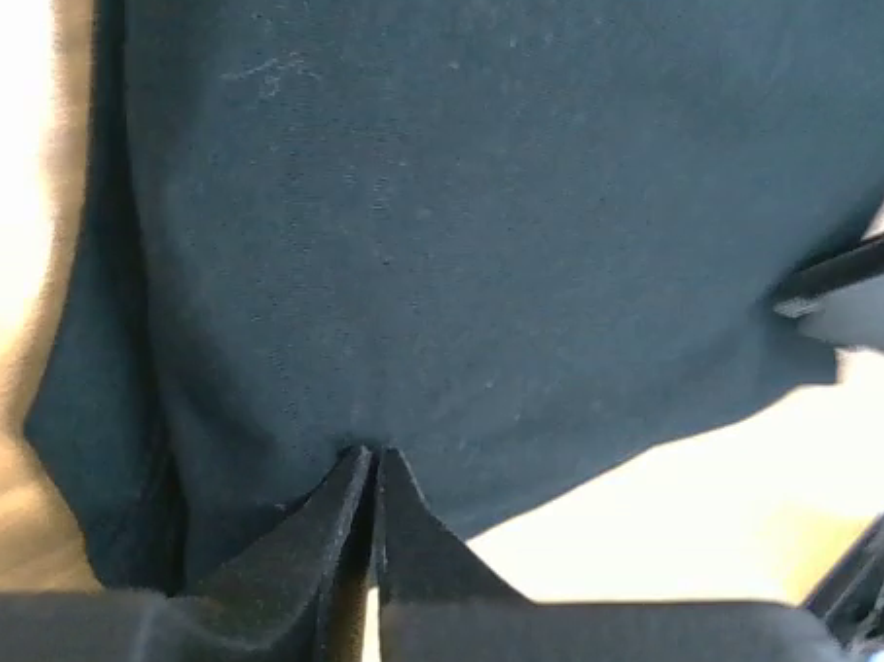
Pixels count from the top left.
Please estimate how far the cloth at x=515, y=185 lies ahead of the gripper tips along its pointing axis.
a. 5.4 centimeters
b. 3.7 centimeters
a
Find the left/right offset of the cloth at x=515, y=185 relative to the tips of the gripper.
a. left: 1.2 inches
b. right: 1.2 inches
b
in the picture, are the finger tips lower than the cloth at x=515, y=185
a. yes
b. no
a
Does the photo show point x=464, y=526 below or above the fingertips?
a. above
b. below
b
